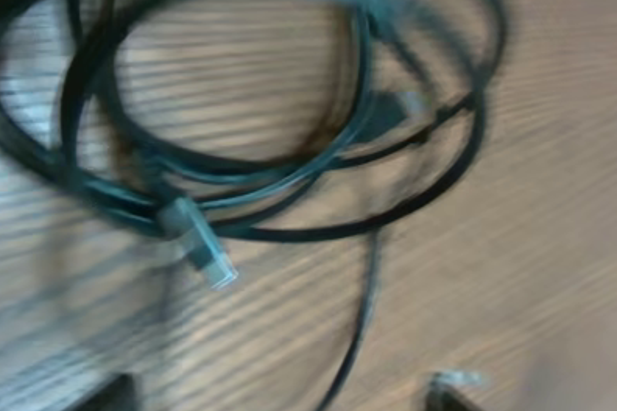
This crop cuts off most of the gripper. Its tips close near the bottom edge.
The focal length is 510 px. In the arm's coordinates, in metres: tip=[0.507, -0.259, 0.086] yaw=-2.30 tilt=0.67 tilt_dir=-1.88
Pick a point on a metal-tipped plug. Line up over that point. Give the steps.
Metal-tipped plug: at (183, 221)
Spot straight below the gripper: (119, 278)
Offset right in the image ~ 0.013 m
Offset up in the image ~ 0.021 m
Image right, in the arm's axes = (cos(yaw), sin(yaw)) = (cos(-2.30), sin(-2.30)) = (-0.666, -0.746)
Image up, in the arm's axes = (-sin(yaw), cos(yaw)) = (0.746, -0.666)
Move = offset right * image right + offset up * image up = 0.013 * (-0.666, -0.746) + 0.021 * (0.746, -0.666) = (0.007, -0.024) m
Target = tip + move = (0.507, -0.259) + (0.007, -0.024) = (0.514, -0.283) m
Distance to move = sqrt(0.007**2 + (-0.024)**2) = 0.025 m
Lined up before moving (within 0.02 m)? 0.025 >= 0.02, so no
